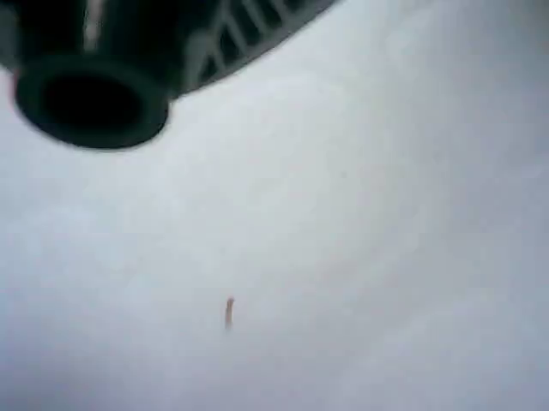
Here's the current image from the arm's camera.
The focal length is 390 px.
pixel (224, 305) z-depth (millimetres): 234
